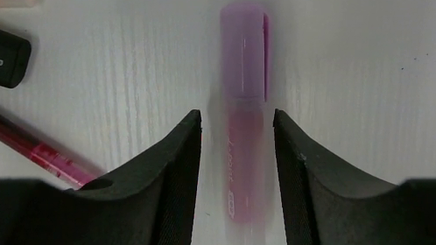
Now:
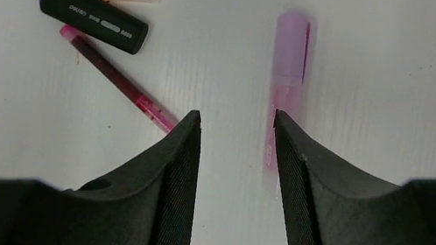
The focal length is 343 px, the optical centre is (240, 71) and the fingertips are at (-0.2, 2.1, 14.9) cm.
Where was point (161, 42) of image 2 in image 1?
[52, 62]
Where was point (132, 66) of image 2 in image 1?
[14, 104]
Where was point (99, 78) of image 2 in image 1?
out of view
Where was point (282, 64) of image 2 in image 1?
[235, 78]
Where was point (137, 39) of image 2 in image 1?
[15, 65]
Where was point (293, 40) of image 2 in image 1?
[247, 45]
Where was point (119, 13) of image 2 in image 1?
out of view
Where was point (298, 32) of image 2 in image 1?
[254, 31]
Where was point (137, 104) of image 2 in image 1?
[32, 158]
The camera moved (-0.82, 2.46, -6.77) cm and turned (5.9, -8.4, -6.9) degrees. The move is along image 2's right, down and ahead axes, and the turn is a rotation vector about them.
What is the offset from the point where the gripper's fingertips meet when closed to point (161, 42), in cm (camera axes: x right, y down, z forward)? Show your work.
In image 1: (52, 62)
Lens distortion: small
Without the rotation = (52, 62) rotated by (-5.9, 8.4, 6.9) degrees = (113, 79)
Parallax in x = 113 − 161 = -48 px
Pixels from centre = 113 − 240 = -127 px
Depth = (focal length × move right − pixels from centre × move ahead) / parallax = (343 × (-0.82) − (-127) × (-6.77)) / (-48) = (-281.26 − 859.79) / (-48) = -1141.05 / (-48) = 23.8 cm
Right of the camera = (x − centre x) × depth / focal length = (161 − 240) × 23.8 / 343 = -5.5 cm
Down from the camera = (y − centre y) × depth / focal length = (42 − 71) × 23.8 / 343 = -2.0 cm
Offset = (right, down, depth) − fingertips = (-5.5, -2.0, 23.8) − (-0.2, 2.1, 14.9) = (-5.3, -4.1, 8.9) cm
Between the fingers? no
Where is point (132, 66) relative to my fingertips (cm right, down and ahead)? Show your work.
In image 1: (14, 104)
Lens distortion: small
Without the rotation = (14, 104) rotated by (-5.9, 8.4, 6.9) degrees = (74, 113)
Parallax in x = 74 − 132 = -58 px
Pixels from centre = 74 − 240 = -166 px
Depth = (focal length × move right − pixels from centre × move ahead) / parallax = (343 × (-0.82) − (-166) × (-6.77)) / (-58) = (-281.26 − 1123.82) / (-58) = -1405.08 / (-58) = 24.2 cm
Right of the camera = (x − centre x) × depth / focal length = (132 − 240) × 24.2 / 343 = -7.6 cm
Down from the camera = (y − centre y) × depth / focal length = (66 − 71) × 24.2 / 343 = -0.4 cm
Offset = (right, down, depth) − fingertips = (-7.6, -0.4, 24.2) − (-0.2, 2.1, 14.9) = (-7.4, -2.5, 9.3) cm
Between the fingers? no
